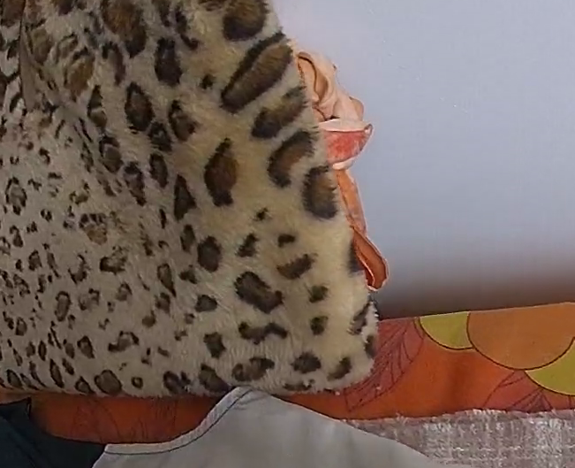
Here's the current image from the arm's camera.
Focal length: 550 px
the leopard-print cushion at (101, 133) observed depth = 260 mm
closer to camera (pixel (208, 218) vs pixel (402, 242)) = pixel (208, 218)
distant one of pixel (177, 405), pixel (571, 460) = pixel (177, 405)
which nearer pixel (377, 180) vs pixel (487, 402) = pixel (487, 402)
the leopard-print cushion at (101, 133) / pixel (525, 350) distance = 239 mm
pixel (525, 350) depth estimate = 248 mm
